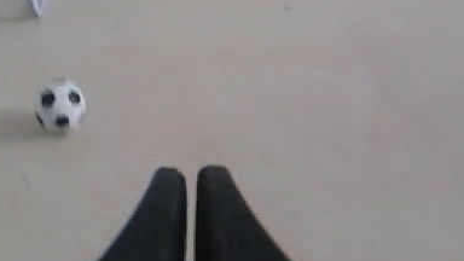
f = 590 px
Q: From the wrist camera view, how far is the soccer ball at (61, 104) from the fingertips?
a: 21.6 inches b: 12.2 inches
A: b
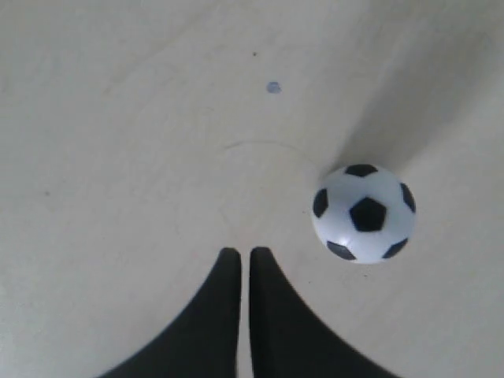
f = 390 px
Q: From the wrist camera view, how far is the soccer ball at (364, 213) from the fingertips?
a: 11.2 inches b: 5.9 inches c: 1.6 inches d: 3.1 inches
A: c
